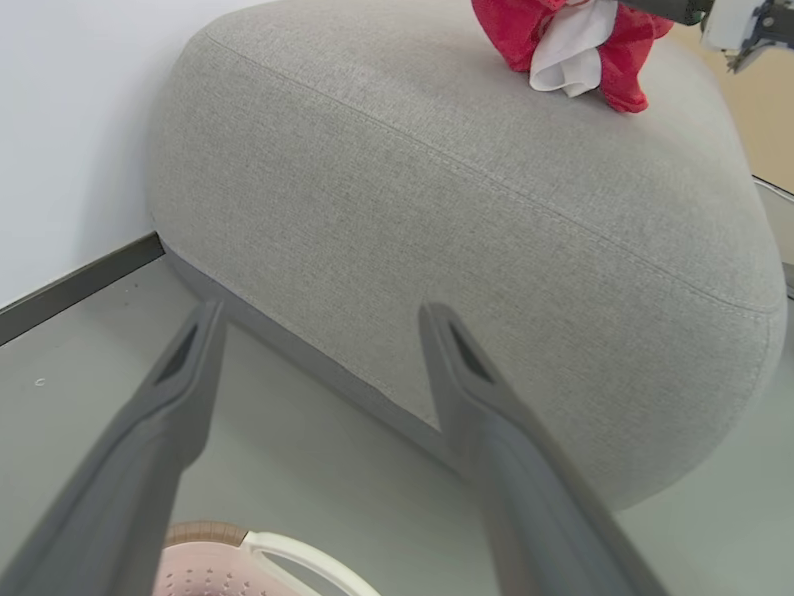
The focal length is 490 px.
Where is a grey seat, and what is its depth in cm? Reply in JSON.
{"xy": [375, 183], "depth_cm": 36.4}
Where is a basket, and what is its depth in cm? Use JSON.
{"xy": [219, 573], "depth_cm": 28.8}
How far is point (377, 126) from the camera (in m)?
0.362
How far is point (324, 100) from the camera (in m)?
0.376
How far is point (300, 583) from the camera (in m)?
0.278
